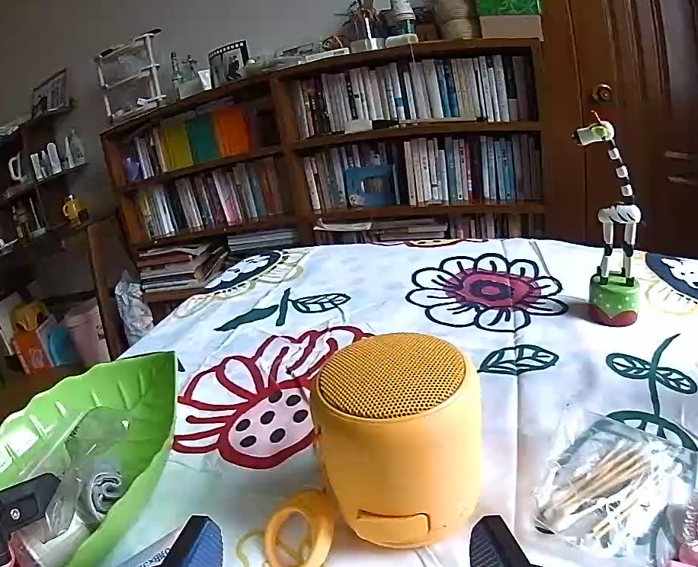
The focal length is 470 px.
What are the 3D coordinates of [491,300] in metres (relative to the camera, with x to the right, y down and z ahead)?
(0.124, 0.012, 0.402)

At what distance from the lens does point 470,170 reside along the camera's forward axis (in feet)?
4.62

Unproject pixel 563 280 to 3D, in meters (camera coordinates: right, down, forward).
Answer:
(0.201, -0.011, 0.415)

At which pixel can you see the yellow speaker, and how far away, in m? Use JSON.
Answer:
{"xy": [395, 435], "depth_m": 0.158}

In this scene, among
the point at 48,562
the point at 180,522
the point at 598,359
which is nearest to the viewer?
the point at 48,562

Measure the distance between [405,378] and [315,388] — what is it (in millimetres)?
37

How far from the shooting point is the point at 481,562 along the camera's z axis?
0.307 feet

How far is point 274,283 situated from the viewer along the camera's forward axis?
52.6cm

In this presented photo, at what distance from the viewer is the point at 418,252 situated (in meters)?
0.53

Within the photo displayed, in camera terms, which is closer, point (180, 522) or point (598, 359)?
point (180, 522)

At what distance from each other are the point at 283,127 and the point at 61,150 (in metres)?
1.23

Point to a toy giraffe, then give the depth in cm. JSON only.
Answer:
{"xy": [618, 215], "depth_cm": 31.5}

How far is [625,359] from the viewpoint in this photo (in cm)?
29.1

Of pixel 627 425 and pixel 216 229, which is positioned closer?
pixel 627 425

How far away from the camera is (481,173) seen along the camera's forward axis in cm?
140.0

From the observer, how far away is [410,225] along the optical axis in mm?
1506

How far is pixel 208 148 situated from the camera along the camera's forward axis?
5.456 feet

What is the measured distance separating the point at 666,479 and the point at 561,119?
1.43 metres

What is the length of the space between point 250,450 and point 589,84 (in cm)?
154.9
